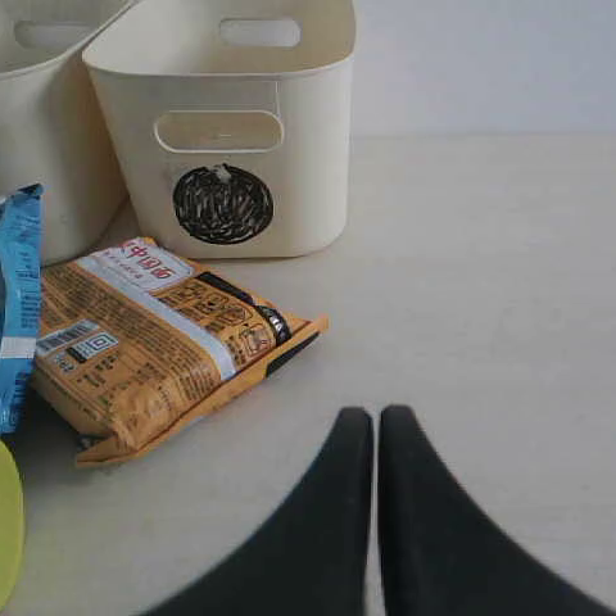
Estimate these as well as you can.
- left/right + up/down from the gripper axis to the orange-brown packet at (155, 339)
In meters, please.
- Move 0.119 m left and 0.078 m down.
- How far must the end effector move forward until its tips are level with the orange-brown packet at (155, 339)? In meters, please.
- 0.210 m in the pointing direction.
